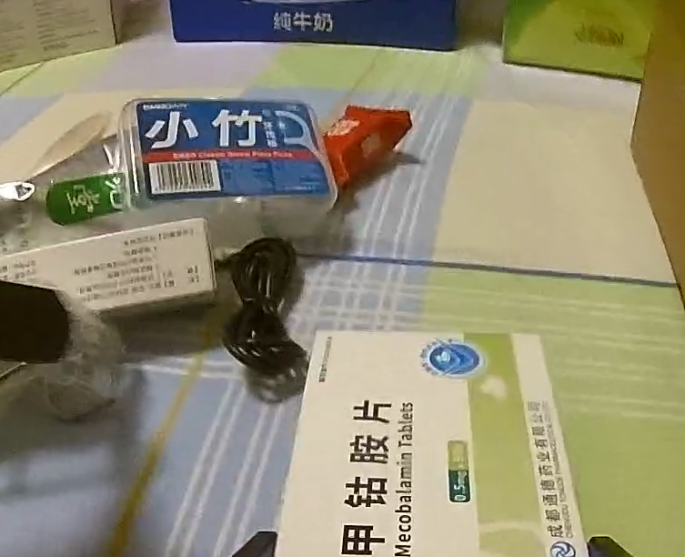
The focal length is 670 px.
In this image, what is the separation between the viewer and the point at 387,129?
1.072 feet

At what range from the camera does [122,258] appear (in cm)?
22.8

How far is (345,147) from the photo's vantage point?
0.310 m

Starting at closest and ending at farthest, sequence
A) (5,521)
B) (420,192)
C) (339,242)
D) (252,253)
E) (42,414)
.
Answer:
(5,521)
(42,414)
(252,253)
(339,242)
(420,192)

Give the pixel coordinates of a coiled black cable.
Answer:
(259,321)

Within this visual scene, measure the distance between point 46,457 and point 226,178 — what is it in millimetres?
120

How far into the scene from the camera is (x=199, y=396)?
0.735 ft

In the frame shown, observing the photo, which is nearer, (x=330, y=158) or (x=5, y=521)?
(x=5, y=521)

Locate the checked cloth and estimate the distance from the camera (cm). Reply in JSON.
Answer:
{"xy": [528, 194], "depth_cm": 31.8}

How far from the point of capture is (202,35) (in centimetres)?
51.9

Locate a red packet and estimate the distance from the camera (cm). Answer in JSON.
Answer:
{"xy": [368, 135], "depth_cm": 31.9}

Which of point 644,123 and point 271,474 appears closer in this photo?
point 271,474

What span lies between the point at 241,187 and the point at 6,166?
0.693ft

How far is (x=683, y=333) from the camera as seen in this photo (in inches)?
9.37

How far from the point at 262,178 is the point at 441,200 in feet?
0.305

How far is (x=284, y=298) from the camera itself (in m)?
0.262

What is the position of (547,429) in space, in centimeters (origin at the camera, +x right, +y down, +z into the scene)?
(4.5, 3.3, 14.4)

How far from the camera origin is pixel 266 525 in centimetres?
18.1

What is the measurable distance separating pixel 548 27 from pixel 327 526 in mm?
408

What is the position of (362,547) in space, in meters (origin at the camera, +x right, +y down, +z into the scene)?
(0.003, 0.051, 0.123)
